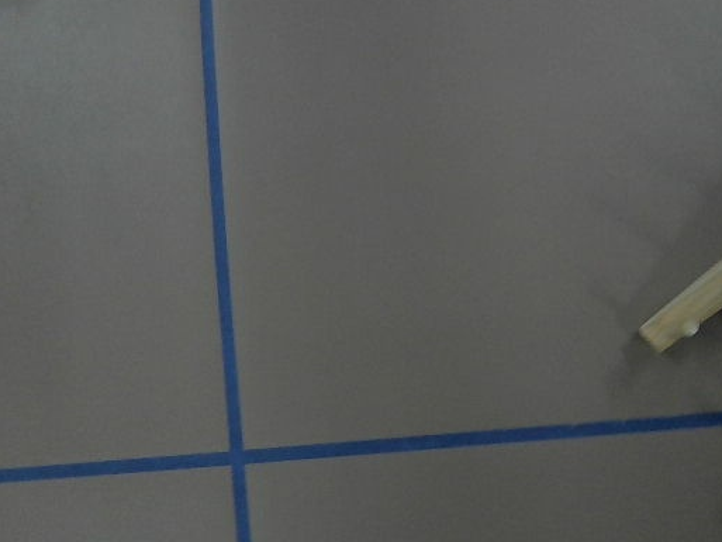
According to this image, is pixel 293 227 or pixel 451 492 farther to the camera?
pixel 293 227

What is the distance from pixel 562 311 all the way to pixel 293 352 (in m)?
0.193

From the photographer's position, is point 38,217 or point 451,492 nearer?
point 451,492

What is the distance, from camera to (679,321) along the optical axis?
0.437 metres

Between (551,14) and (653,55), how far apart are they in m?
0.080

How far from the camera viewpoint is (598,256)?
45.5cm

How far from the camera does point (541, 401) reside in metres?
0.450

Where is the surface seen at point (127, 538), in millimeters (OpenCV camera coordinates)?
(-168, 192, 476)

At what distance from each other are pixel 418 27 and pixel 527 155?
0.128 metres

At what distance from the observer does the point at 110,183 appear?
509 mm

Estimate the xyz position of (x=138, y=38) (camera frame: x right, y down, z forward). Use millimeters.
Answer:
(-176, -184, 519)

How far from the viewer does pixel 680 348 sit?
17.38 inches

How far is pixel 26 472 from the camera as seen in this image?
0.492 meters

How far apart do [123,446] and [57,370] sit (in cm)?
7.7

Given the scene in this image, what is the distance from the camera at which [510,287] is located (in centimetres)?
46.1

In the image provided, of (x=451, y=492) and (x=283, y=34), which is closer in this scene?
(x=451, y=492)

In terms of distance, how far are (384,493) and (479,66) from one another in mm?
316

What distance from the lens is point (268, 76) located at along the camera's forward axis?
50.2 centimetres

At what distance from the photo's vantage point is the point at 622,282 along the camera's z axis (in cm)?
45.1

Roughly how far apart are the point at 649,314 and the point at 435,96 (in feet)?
0.717

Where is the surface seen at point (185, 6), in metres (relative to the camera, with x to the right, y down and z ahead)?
(-0.139, -0.209, 0.517)
